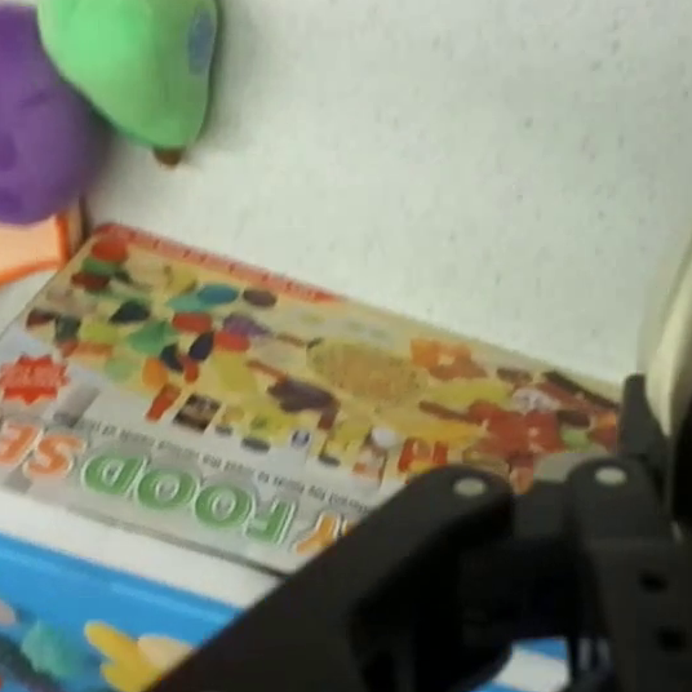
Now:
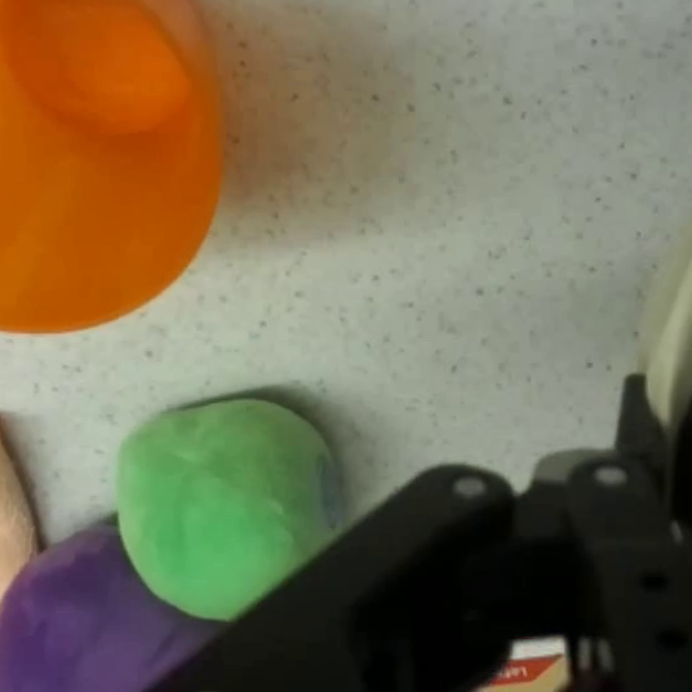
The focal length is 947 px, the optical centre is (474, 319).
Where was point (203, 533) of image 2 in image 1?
[89, 4]
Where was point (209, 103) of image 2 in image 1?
out of view
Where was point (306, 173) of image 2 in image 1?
out of view
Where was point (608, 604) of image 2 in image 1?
on the gripper
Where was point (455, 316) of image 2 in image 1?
out of view
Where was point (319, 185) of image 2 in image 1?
out of view
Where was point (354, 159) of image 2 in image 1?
out of view
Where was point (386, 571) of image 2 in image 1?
on the gripper
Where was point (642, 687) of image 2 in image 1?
on the gripper
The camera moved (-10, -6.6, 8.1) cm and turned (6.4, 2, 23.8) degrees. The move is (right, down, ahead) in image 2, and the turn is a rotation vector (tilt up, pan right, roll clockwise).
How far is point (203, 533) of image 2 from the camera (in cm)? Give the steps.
Same point in image 1: (89, 4)
Lens distortion: small
With the camera's turn undone = (89, 4) rotated by (-6.4, -2, -23.8) degrees = (-14, 296)
Disparity in y = 296 - 533 = -237 px
Pixels from centre = 296 - 319 = -23 px
Depth = (focal length · move down - pixels from centre · move ahead) / disparity = (947 · (-6.6) - (-23) · 8.1) / (-237) = (-6250.2 - (-186.3)) / (-237) = -6063.9 / (-237) = 25.6 cm
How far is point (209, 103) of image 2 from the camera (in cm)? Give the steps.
Same point in image 1: out of view, so can't triangulate
Depth ≈ 18.7 cm
